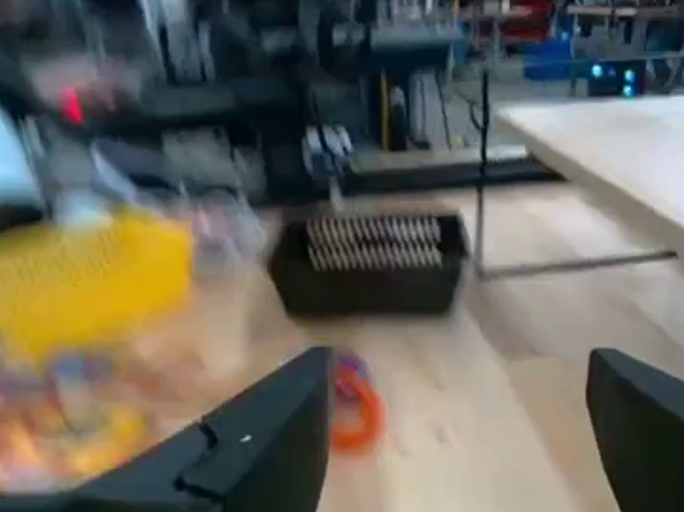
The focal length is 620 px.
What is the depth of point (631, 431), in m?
0.09
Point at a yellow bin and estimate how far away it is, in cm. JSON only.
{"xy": [97, 279], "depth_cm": 45.5}
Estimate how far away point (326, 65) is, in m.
0.58
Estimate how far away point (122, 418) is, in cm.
36.8
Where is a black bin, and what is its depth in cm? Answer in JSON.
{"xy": [379, 266], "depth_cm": 45.6}
